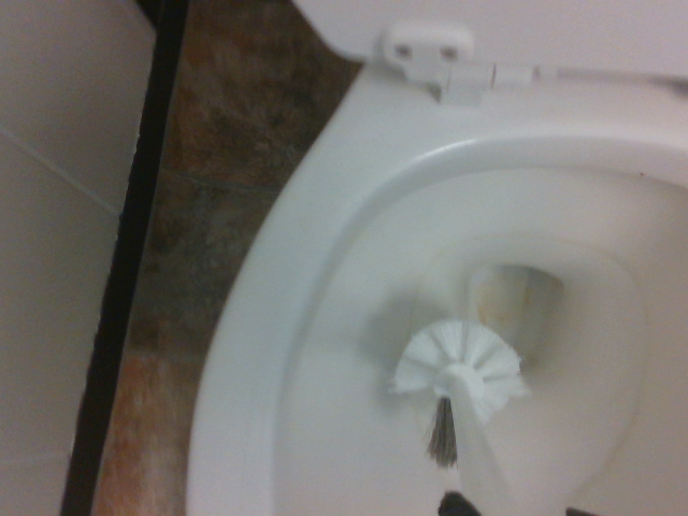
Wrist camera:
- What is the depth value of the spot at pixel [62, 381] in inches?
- 22.8 inches.
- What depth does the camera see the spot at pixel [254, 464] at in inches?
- 11.5 inches.
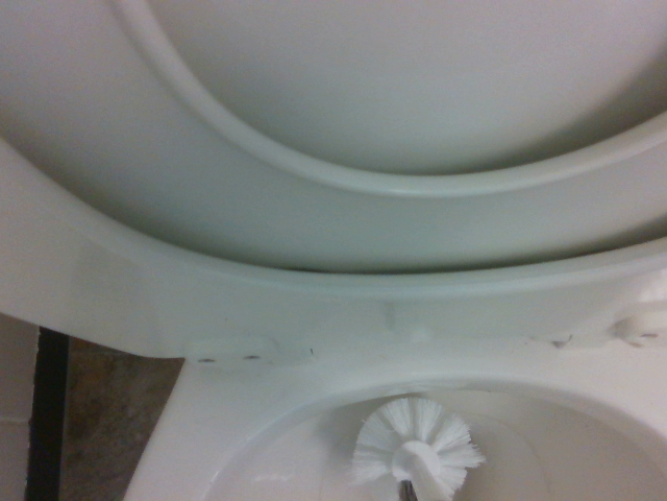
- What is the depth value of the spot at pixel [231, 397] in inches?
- 12.4 inches.
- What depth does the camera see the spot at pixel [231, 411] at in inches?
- 12.3 inches.
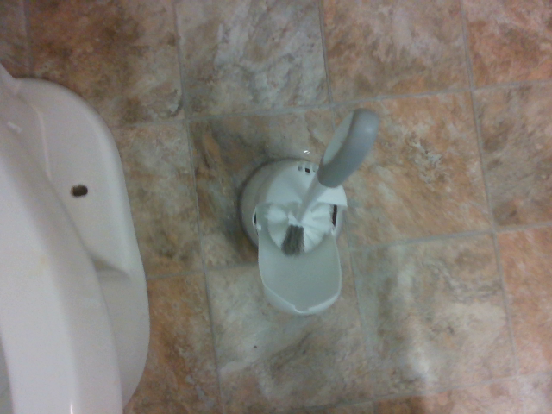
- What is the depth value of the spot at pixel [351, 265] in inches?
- 27.5 inches.
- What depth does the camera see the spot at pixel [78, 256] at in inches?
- 13.8 inches.
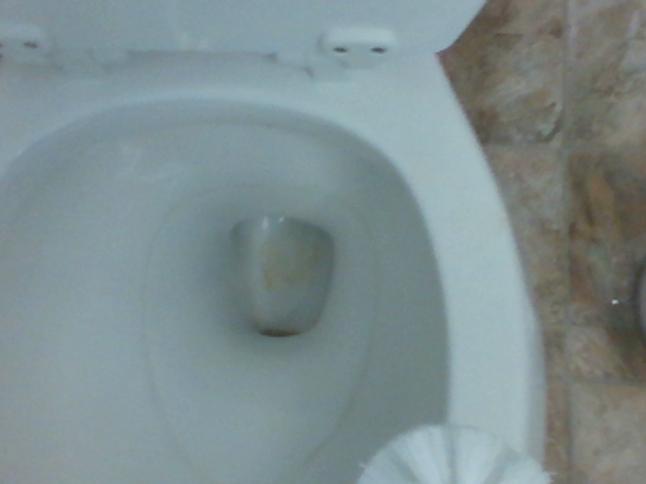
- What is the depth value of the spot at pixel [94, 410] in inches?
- 28.6 inches.
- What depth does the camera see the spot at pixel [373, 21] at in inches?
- 21.5 inches.
